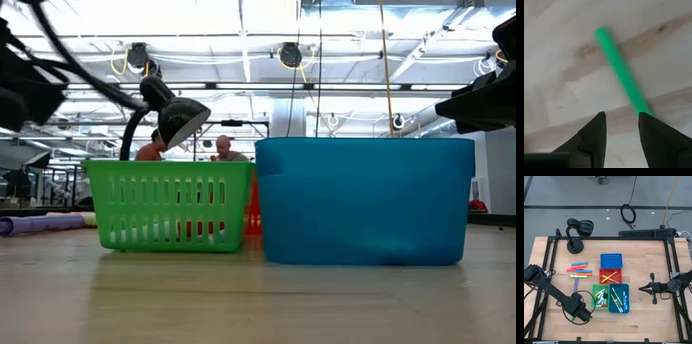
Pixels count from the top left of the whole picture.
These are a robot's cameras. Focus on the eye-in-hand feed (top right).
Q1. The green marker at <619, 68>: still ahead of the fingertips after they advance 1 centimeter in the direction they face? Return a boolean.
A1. true

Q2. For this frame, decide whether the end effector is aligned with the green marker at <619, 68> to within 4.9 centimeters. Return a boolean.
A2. true

